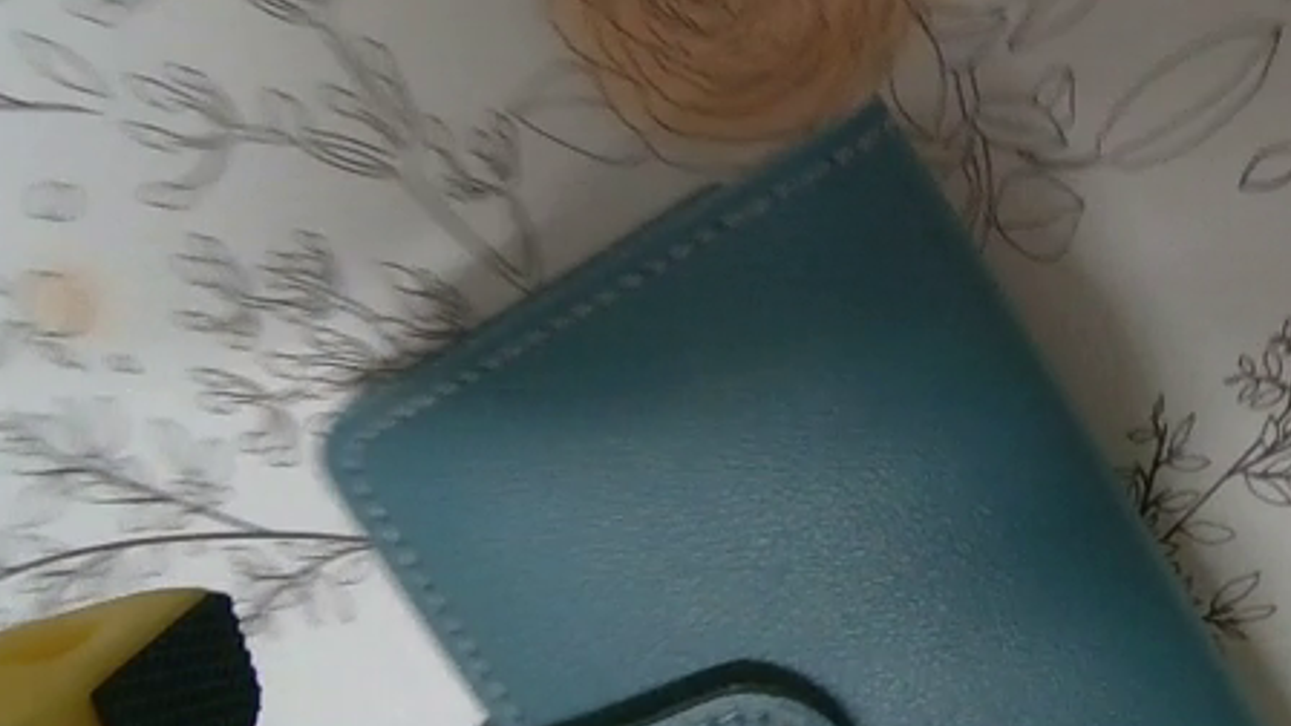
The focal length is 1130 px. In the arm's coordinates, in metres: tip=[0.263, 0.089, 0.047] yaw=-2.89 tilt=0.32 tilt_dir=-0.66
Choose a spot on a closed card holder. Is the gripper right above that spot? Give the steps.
Closed card holder: pixel (802, 468)
Spot straight below the gripper: (828, 534)
Error right in the image: about -0.002 m
Error up in the image: about 0.007 m
Image right, in the arm's axes = (cos(yaw), sin(yaw)) = (cos(-2.89), sin(-2.89)) = (-0.969, -0.249)
Image up, in the arm's axes = (-sin(yaw), cos(yaw)) = (0.249, -0.969)
Move = error right * image right + error up * image up = -0.002 * (-0.969, -0.249) + 0.007 * (0.249, -0.969) = (0.004, -0.006) m
Goal = tip + move = (0.263, 0.089) + (0.004, -0.006) = (0.267, 0.083) m
Length of the move = sqrt(0.004^2 + (-0.006)^2) = 0.007 m
Lined up (within 0.02 m)? 0.007 < 0.02, so yes
